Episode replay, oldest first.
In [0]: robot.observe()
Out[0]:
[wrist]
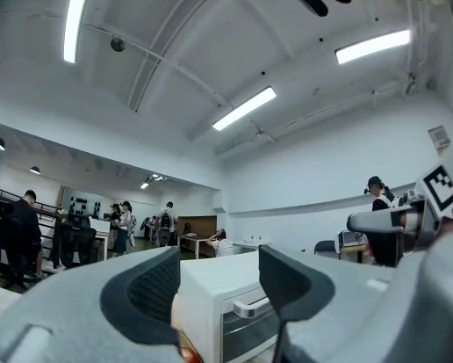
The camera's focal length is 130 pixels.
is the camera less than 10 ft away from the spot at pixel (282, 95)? yes
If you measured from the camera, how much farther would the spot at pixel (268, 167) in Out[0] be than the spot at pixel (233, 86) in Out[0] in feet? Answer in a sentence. I'd say 3.3 ft.
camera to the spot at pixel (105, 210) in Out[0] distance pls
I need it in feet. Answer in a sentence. I'd estimate 12.2 ft.
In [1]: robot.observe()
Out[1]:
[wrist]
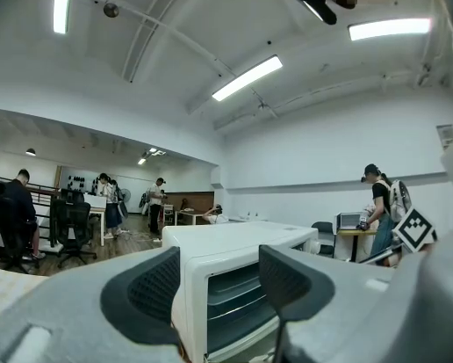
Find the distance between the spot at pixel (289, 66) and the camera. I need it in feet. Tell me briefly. About 5.6 ft from the camera.
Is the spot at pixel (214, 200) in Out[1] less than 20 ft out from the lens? yes
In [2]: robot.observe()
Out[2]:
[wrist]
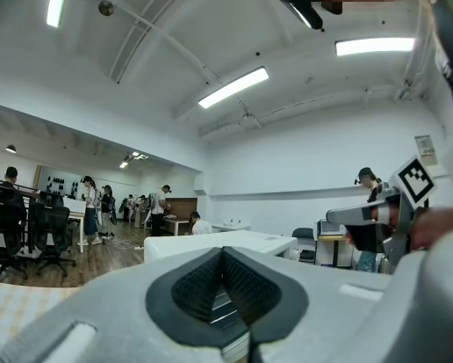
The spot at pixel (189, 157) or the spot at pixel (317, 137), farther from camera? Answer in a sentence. The spot at pixel (189, 157) is further.
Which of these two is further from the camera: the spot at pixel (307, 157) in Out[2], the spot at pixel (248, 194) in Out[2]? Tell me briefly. The spot at pixel (248, 194) in Out[2].
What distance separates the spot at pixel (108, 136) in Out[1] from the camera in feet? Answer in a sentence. The depth is 6.3 ft.
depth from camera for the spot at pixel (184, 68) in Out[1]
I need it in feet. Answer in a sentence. The camera is 6.4 ft from the spot at pixel (184, 68) in Out[1].
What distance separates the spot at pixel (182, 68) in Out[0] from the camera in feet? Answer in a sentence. Its depth is about 4.6 ft.
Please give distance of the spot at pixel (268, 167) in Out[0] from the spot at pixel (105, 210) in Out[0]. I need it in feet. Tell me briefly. approx 18.5 ft
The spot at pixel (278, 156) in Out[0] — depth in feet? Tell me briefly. Estimated at 9.7 ft.
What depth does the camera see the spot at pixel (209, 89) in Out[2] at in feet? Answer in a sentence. I'd estimate 7.6 ft.
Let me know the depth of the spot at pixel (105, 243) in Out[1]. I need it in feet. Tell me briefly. Around 6.8 ft.
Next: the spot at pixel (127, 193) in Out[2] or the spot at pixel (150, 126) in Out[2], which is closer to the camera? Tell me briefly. The spot at pixel (150, 126) in Out[2], it seems.
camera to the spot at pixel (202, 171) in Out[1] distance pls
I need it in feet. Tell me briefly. Maybe 15.5 ft.
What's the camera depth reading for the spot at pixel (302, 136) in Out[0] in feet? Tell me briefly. About 8.5 ft from the camera.
